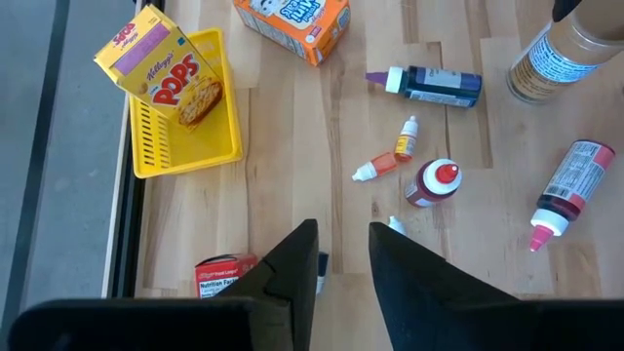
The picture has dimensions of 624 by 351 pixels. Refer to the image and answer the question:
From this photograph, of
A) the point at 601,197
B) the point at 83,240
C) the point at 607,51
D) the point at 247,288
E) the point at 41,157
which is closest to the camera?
the point at 247,288

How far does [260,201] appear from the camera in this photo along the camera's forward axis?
36.3 cm

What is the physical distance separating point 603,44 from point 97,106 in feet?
5.49

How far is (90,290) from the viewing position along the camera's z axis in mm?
1242

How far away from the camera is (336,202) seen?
13.86 inches

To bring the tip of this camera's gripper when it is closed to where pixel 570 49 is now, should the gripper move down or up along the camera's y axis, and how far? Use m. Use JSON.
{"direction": "up", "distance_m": 0.124}

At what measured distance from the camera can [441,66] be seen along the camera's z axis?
366mm

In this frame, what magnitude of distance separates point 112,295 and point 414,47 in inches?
17.62

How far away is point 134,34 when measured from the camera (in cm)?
27.2

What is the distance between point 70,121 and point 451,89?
64.94 inches

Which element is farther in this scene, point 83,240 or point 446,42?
point 83,240

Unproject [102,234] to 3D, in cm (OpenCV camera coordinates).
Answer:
(-86.3, 22.8, 127.3)

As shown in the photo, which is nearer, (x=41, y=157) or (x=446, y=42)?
(x=446, y=42)

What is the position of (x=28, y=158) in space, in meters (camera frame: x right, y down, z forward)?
(-1.288, -0.091, 1.406)

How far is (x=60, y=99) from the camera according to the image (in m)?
1.43

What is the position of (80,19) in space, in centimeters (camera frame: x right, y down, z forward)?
(-112.6, -76.6, 149.9)

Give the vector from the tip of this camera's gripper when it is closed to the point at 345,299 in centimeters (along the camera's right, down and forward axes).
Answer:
(2.2, 10.9, 22.2)

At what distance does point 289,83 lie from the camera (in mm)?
386

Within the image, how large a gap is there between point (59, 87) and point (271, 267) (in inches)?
73.15

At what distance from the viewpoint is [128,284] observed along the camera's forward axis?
0.35 metres

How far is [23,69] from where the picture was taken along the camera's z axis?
4.890ft

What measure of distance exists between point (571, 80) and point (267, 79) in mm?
313

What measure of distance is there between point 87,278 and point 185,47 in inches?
53.15

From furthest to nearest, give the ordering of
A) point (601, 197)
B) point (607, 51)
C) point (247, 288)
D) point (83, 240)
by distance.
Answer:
point (83, 240) > point (601, 197) > point (607, 51) > point (247, 288)

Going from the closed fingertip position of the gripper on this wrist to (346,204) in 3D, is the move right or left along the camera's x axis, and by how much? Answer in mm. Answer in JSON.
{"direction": "right", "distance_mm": 25}

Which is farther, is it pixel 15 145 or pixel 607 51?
pixel 15 145

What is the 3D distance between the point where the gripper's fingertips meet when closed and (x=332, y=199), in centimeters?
24.4
